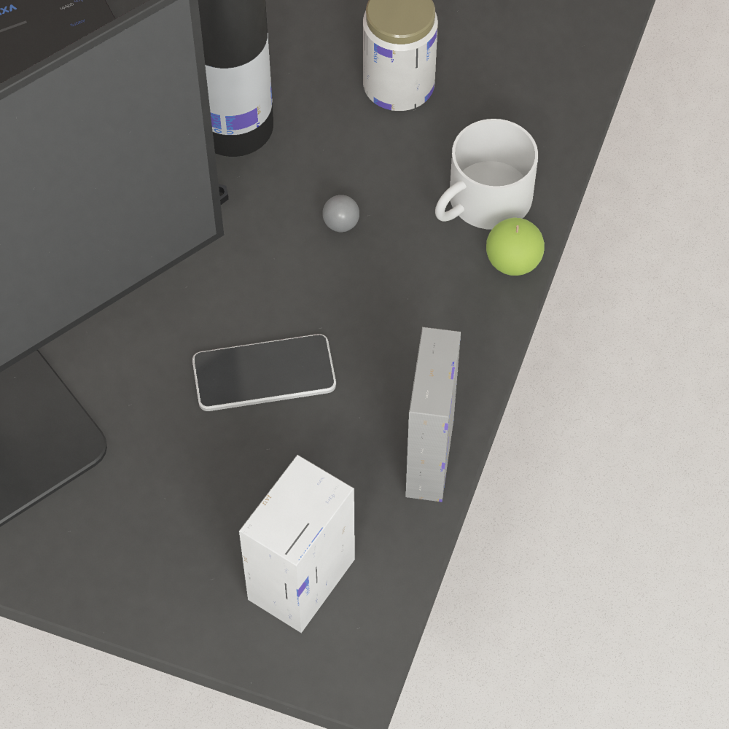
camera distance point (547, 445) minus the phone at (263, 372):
0.8 m
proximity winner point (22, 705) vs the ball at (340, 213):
the ball at (340, 213)
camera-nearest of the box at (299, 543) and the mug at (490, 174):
the box
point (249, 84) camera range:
2.1 m
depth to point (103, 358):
2.0 m
